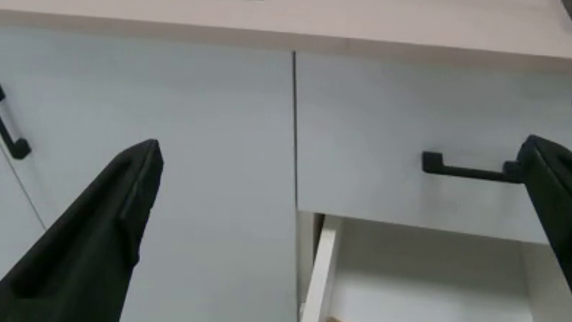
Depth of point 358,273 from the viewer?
about 70.8 cm
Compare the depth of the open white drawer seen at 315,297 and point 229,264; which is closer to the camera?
the open white drawer seen at 315,297
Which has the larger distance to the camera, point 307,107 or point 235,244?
point 235,244
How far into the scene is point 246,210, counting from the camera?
about 59.4 cm
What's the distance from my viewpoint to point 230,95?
about 49.3 cm
